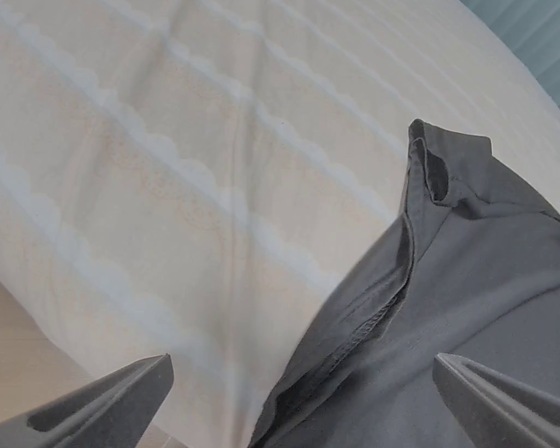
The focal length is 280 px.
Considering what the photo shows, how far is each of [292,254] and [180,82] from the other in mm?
145

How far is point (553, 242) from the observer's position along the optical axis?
1.005 ft

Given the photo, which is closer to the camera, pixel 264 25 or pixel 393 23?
pixel 264 25

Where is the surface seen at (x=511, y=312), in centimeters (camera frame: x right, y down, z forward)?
(22.1, 8.7, 21.5)

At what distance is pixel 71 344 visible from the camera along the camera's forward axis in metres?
0.125

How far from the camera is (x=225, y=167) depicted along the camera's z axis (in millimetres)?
175

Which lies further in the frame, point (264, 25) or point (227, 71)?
point (264, 25)

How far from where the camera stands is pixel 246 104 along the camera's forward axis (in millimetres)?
198

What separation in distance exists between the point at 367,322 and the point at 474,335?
0.373 ft

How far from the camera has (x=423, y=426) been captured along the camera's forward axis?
149 mm

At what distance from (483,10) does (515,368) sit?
1614mm

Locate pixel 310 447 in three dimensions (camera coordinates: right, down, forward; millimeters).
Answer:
(14, 118, 125)

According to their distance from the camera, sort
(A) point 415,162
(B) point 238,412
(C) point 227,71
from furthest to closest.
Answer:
(A) point 415,162
(C) point 227,71
(B) point 238,412

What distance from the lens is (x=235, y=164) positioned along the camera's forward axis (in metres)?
0.177

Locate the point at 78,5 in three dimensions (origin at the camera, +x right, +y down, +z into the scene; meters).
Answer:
(-0.181, -0.190, 0.179)

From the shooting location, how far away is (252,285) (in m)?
0.154

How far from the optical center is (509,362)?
0.626 ft

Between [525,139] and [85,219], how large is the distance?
65.1 cm

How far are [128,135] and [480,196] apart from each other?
0.299 meters

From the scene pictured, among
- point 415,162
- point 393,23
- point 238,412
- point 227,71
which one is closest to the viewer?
point 238,412

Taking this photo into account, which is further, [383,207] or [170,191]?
[383,207]

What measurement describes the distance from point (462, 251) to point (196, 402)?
0.748ft

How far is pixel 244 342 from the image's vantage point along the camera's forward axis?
0.463 feet
